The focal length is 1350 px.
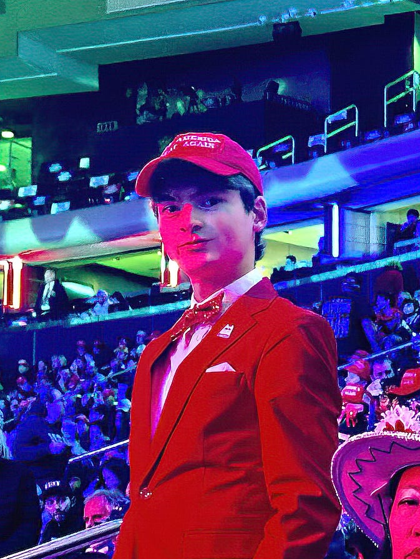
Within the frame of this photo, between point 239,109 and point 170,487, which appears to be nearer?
point 170,487

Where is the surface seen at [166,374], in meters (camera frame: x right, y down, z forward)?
(-0.08, 0.18, 2.48)

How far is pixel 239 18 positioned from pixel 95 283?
557cm

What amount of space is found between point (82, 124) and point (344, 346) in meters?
14.5

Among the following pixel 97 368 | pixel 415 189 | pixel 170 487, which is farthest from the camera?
pixel 415 189

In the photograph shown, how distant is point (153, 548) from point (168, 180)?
66 centimetres

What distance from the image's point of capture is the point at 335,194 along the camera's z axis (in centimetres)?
1916

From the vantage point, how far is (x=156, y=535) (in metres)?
2.24

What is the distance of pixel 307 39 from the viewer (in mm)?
22167

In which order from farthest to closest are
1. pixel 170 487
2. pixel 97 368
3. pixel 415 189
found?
1. pixel 415 189
2. pixel 97 368
3. pixel 170 487

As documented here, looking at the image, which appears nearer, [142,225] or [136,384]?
[136,384]

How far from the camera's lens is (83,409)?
38.4ft

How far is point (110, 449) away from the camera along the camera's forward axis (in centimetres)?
763

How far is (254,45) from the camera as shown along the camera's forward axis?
22.7 metres

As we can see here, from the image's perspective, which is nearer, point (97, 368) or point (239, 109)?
point (97, 368)

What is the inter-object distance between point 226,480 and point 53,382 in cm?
1196

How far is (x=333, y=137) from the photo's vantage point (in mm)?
19347

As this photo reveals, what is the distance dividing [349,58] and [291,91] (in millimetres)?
1141

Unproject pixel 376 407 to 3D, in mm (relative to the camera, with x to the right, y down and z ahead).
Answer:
(777, 601, 6278)

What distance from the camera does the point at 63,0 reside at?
22.5 meters

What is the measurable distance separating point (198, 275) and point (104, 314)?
14.4 m

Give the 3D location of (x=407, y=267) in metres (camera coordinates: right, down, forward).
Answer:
(1.91, -0.11, 12.99)

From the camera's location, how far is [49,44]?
23.2m
